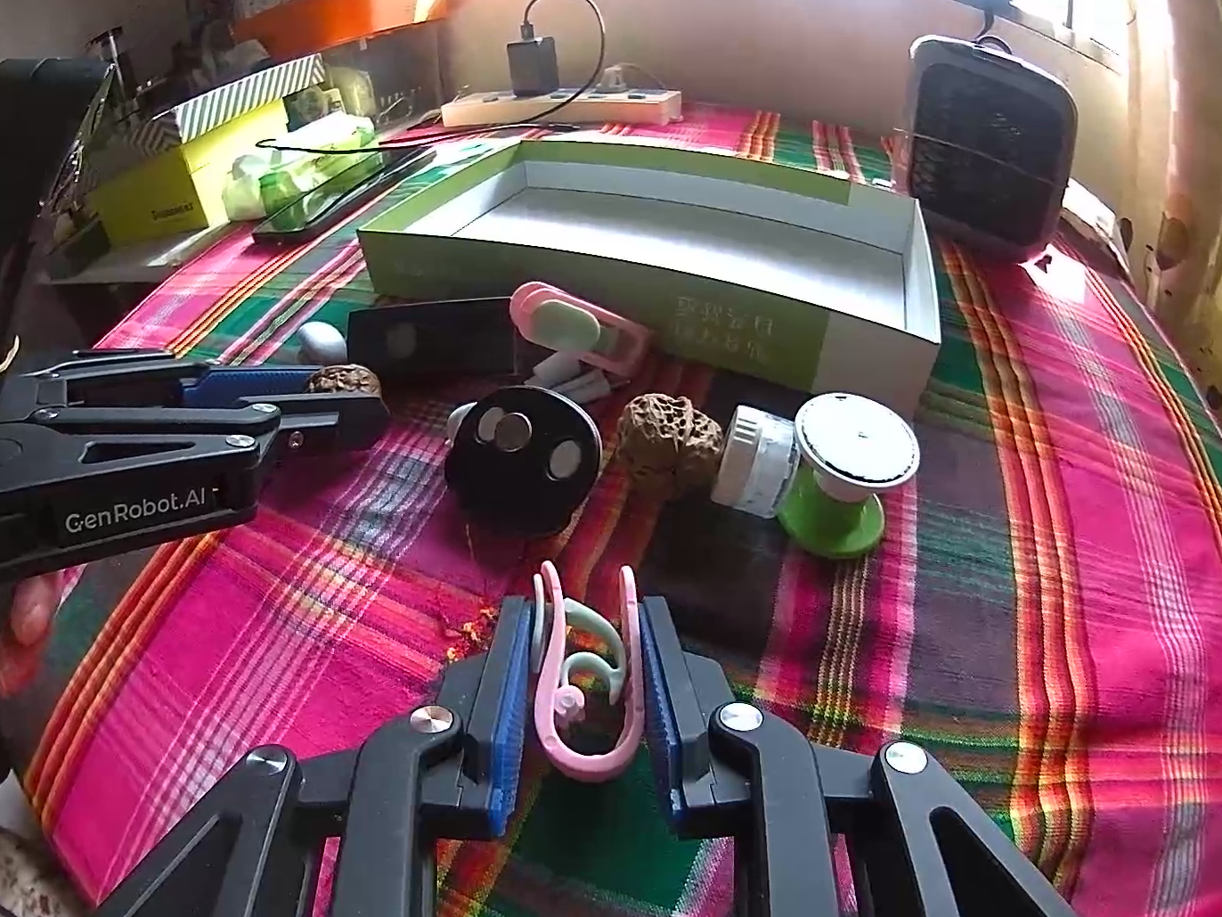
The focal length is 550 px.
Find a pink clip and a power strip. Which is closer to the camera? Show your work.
Pink clip: at (623, 342), depth ≈ 17.4 cm
Power strip: at (638, 105), depth ≈ 43.1 cm
Comparison: 17.4 < 43.1
Closer to the camera: pink clip
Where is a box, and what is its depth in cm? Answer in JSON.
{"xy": [796, 278], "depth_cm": 22.9}
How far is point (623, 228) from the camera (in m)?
0.272
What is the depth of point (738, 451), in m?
0.133
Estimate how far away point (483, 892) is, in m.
0.090
